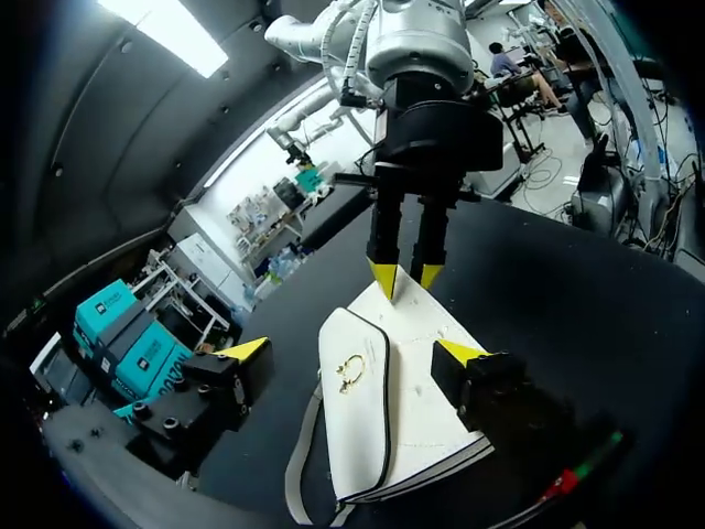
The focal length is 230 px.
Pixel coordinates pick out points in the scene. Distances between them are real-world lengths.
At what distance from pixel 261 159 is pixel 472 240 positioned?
5339mm

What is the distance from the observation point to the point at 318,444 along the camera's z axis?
18.9 centimetres

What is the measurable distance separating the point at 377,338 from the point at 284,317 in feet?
1.327

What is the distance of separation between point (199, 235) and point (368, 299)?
526.0 cm

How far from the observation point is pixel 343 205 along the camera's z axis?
44.04 inches

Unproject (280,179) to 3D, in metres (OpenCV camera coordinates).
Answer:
(-1.585, -1.845, 4.762)

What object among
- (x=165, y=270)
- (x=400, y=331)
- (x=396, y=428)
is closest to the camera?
(x=396, y=428)

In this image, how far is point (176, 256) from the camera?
10.904 ft

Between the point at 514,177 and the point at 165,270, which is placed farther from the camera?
the point at 165,270

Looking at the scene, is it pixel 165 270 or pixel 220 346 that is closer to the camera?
pixel 165 270

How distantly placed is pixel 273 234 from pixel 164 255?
2337 mm

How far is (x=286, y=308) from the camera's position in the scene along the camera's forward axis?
571 millimetres

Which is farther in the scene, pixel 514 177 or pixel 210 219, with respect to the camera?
pixel 210 219

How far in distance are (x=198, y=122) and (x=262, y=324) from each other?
4.964 meters

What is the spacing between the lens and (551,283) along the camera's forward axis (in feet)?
0.488

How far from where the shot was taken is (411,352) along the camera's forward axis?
0.497ft

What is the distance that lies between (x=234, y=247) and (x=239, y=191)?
1298 mm

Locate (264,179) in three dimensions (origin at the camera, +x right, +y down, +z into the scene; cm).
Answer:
(-194.8, -186.6, 473.1)

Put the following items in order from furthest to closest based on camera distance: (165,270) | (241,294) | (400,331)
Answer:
1. (241,294)
2. (165,270)
3. (400,331)

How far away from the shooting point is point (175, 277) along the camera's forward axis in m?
2.968

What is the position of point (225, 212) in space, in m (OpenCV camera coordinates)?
(-2.963, -1.179, 4.795)

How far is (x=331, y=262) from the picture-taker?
59.2cm

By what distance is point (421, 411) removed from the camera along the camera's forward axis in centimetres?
11.3
